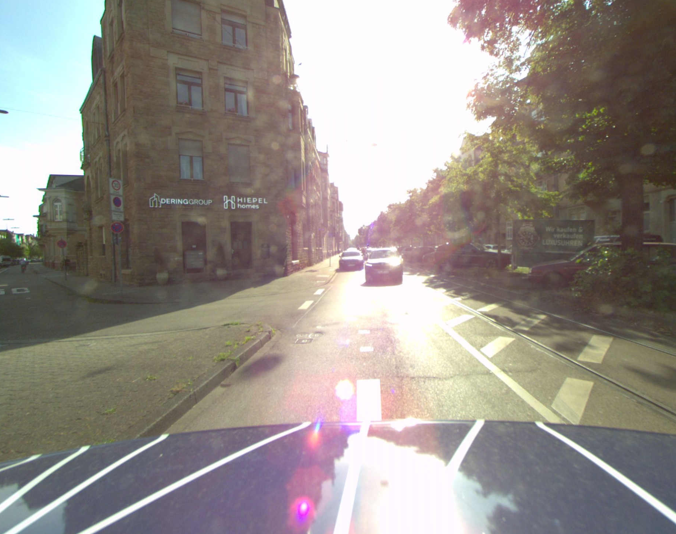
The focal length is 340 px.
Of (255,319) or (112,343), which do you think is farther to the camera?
(255,319)

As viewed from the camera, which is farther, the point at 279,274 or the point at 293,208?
the point at 293,208

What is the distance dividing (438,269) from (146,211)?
1623cm

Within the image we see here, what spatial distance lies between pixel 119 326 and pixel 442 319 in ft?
25.6

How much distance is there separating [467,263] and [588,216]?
1322 centimetres

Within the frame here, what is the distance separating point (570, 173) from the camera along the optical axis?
7.25 m

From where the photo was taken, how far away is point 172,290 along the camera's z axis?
15.4 meters

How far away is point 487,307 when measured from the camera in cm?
849

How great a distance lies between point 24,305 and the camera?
46.1 ft

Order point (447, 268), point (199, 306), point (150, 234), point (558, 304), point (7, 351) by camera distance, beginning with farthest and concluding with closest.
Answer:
point (447, 268) → point (150, 234) → point (199, 306) → point (558, 304) → point (7, 351)

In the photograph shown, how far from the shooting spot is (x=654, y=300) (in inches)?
230

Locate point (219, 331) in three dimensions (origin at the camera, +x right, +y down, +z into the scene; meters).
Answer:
(-2.54, 1.38, 7.62)

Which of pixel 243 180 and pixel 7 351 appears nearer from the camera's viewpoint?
pixel 7 351

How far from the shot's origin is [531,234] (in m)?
11.6

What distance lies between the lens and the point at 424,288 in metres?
13.2

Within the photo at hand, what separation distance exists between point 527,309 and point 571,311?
939mm

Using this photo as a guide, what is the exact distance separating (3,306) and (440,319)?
16.6 m

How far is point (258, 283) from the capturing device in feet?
54.9

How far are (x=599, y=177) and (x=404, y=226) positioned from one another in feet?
84.4

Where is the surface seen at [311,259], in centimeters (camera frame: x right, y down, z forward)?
(-218, -66, 2911)

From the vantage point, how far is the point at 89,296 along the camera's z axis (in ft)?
49.7

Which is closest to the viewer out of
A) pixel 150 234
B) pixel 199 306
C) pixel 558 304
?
pixel 558 304

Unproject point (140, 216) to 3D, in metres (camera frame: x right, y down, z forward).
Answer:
(-9.11, -2.37, 16.44)
